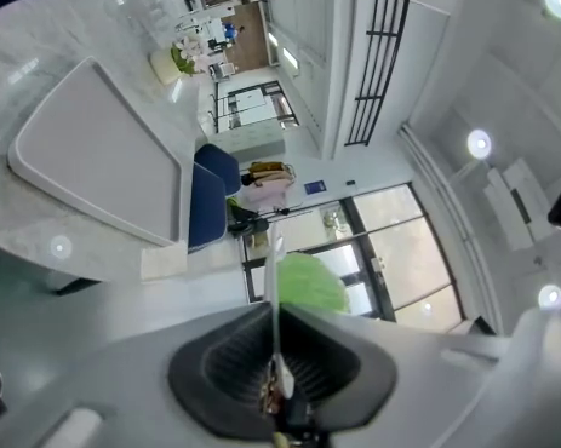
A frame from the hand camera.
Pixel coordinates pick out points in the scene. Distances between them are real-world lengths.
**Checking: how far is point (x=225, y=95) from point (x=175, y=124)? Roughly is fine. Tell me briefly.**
Estimated: 6.2 meters.

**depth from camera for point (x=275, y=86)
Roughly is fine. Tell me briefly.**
5.3 meters or so.

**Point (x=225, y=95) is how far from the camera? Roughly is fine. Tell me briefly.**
About 5.2 meters from the camera.

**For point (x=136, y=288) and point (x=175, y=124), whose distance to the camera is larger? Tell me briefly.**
Point (x=175, y=124), it's more distant.

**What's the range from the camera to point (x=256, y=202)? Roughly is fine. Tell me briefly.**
3.9 meters, roughly.

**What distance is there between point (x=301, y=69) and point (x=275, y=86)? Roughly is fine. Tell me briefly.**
1.8 meters

